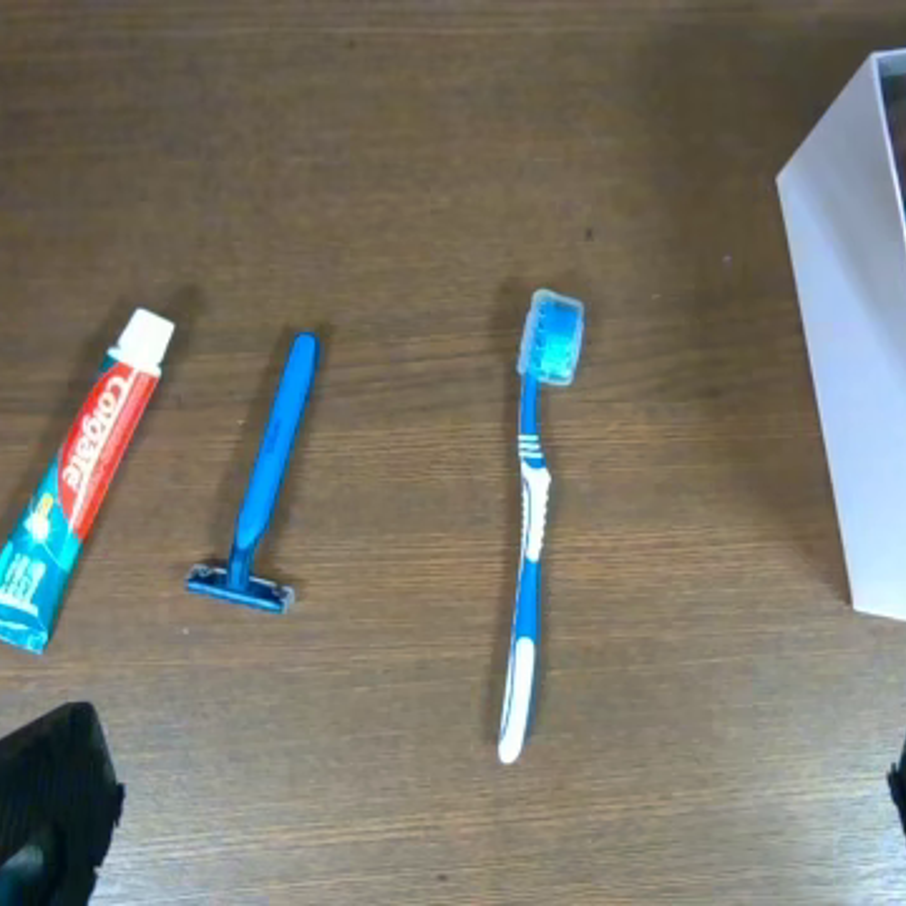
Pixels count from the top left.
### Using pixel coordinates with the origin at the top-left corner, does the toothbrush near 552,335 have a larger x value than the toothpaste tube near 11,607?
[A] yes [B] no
[A] yes

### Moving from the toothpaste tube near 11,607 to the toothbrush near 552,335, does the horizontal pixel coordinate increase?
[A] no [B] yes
[B] yes

